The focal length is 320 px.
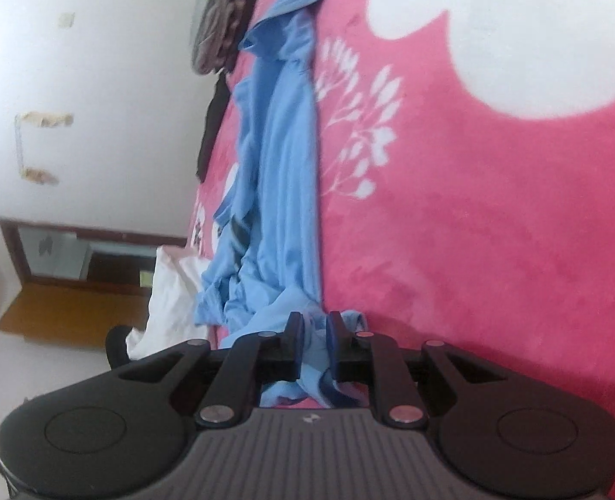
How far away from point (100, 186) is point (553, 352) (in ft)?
7.210

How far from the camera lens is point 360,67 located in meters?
0.181

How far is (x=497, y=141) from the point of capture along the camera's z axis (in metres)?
0.098

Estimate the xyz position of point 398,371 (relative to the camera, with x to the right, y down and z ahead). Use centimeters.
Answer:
(2.3, 3.0, 7.4)

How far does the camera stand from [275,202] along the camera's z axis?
10.14 inches

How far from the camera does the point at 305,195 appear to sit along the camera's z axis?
0.214 meters

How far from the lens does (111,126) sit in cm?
146.5

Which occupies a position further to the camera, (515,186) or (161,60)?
(161,60)

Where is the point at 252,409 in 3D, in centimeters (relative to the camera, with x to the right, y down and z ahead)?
(-1.2, 3.3, 6.1)

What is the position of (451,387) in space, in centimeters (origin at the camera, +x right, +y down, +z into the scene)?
(3.3, 3.1, 6.3)

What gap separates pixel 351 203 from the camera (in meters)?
0.180

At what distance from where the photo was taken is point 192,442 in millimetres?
48

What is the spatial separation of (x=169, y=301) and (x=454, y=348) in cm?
56.7

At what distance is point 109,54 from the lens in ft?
3.868

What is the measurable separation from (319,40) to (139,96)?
1.598 metres

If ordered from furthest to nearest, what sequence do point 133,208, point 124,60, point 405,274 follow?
point 133,208 → point 124,60 → point 405,274

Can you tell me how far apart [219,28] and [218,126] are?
25.5 cm

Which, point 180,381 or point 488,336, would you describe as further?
point 488,336

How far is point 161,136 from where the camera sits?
5.275 feet

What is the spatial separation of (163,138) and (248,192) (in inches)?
64.03

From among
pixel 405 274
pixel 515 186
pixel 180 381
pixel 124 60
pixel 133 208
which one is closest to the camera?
pixel 180 381

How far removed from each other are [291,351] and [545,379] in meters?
0.082

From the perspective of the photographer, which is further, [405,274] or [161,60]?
[161,60]
